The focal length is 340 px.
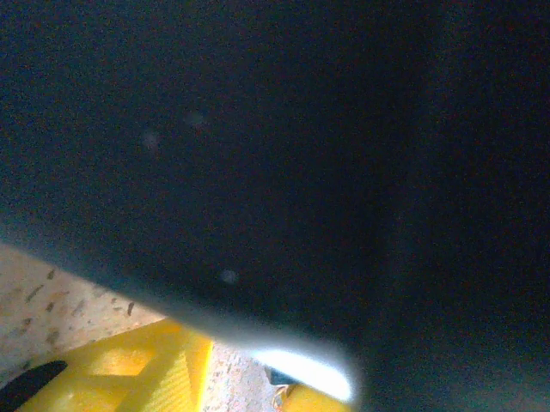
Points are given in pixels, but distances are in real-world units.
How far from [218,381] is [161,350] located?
91 mm

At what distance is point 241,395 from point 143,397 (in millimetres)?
142

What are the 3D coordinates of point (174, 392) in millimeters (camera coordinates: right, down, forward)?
(-19, 35, 63)

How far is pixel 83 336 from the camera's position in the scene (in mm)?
75

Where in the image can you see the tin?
(275, 154)

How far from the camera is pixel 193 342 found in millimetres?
76

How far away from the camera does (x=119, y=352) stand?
0.070 m

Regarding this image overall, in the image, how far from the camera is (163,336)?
74mm

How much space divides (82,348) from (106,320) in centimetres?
1.1

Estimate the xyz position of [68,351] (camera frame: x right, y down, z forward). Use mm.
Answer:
(-44, 31, 71)

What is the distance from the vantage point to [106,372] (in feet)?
0.213

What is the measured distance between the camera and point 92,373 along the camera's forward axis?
2.39 inches

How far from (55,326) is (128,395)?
0.024m

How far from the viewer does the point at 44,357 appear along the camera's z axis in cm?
6.7

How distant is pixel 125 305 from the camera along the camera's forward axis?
8.4cm
